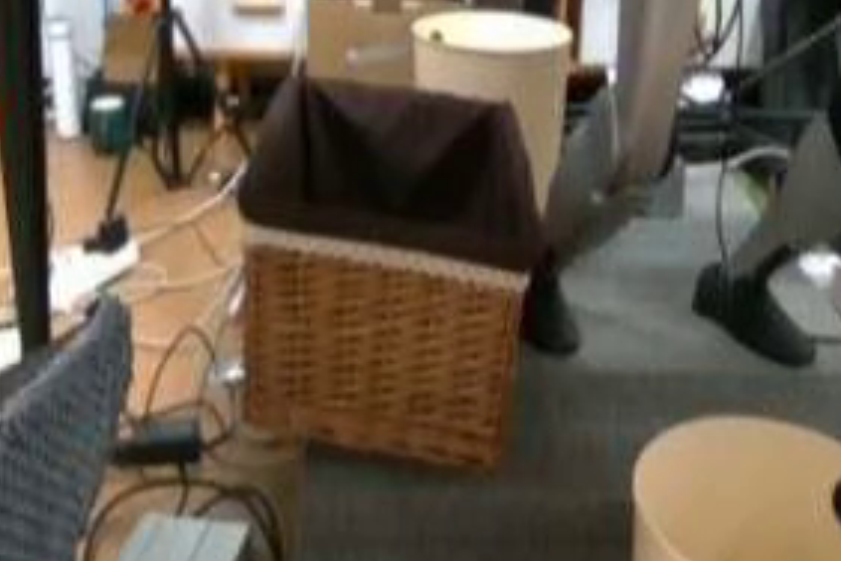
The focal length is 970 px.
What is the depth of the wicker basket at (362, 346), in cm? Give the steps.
Actual size: about 29.7 cm
Endpoints: (245, 327), (515, 372)
Size in the image = sqrt((515 - 245)^2 + (372 - 327)^2) = 274 px
Depth = focal length * actual size / size in the image = 970 * 29.7 / 274 = 105.1 cm
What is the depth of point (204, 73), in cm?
243.8
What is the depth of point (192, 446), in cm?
132.1
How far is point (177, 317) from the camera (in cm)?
168.2
